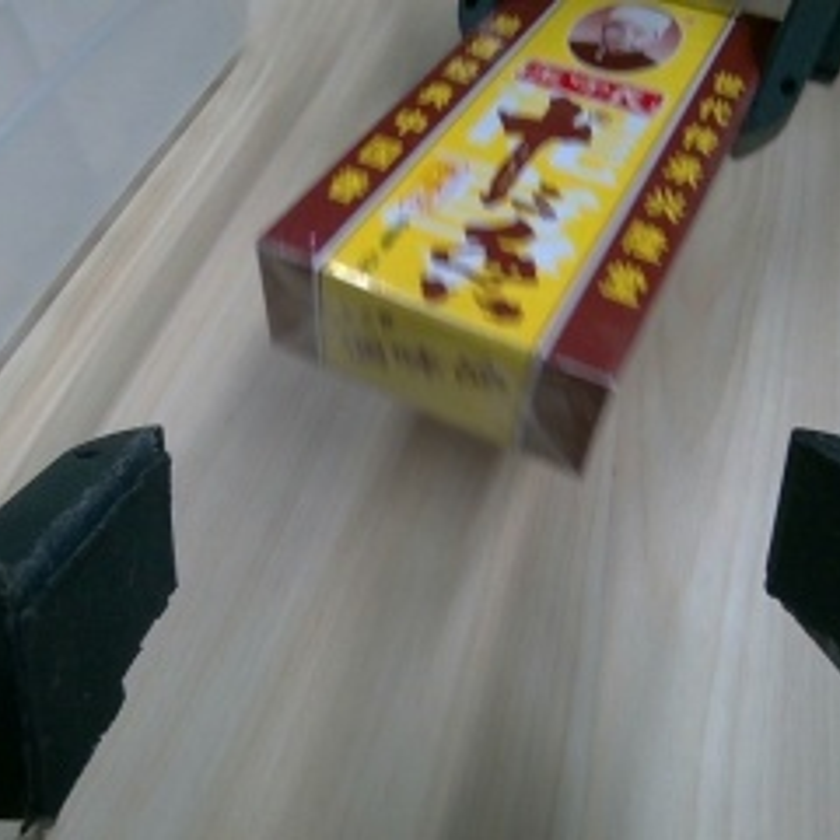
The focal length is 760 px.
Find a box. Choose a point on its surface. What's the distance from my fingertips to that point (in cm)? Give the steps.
Where the fingertips would meet: at (470, 470), depth ≈ 11.4 cm
Box: at (463, 257), depth ≈ 12.2 cm
Ahead = object depth - fingertip depth = 12.2 - 11.4 = 0.8 cm
Right of the fingertips ≈ 0.0 cm
Down from the fingertips ≈ -3.4 cm
Distance = √(ahead² + right² + down²) = √(0.8² + 0.0² + (-3.4)²) = 3.5 cm
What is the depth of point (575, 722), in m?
0.14
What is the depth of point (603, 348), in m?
0.11
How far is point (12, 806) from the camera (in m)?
0.07
